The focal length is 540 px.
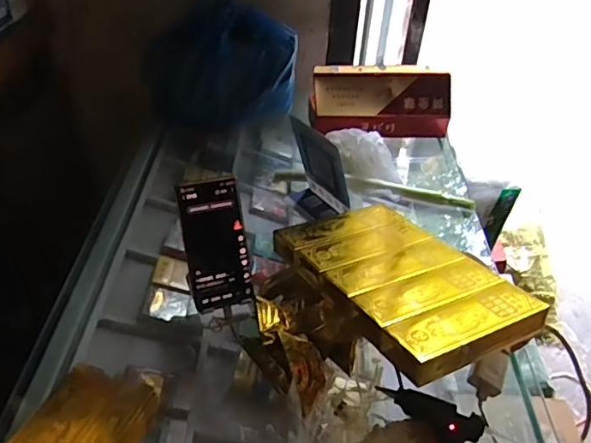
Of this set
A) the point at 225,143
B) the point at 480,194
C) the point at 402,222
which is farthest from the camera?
the point at 225,143

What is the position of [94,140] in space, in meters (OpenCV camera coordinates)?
(-0.455, -0.183, 1.259)

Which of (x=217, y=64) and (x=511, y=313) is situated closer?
(x=511, y=313)

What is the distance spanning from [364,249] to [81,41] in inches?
31.02

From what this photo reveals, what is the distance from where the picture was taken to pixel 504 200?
0.990 metres

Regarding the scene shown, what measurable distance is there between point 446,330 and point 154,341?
388 mm

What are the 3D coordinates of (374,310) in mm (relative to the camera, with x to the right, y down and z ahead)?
(90, 100, 598)

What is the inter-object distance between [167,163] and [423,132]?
1.640ft

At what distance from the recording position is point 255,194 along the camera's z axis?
1048 mm

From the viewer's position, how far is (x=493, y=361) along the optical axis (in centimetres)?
61.9

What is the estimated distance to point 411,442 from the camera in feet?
1.837

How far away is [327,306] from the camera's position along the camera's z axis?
67.8 centimetres

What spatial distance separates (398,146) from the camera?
1.307 m

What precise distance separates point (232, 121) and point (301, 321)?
19.89 inches

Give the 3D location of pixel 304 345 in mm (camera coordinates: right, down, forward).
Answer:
(11, 145, 625)

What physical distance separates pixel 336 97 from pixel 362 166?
19.3 cm

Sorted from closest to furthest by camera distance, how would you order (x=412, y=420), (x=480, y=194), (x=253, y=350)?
1. (x=412, y=420)
2. (x=253, y=350)
3. (x=480, y=194)

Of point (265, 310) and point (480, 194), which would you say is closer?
point (265, 310)

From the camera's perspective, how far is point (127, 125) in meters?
1.277

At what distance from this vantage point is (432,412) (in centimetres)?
57.9

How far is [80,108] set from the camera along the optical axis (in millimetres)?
1215

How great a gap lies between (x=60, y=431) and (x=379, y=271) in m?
0.389

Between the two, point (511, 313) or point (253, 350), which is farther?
point (253, 350)
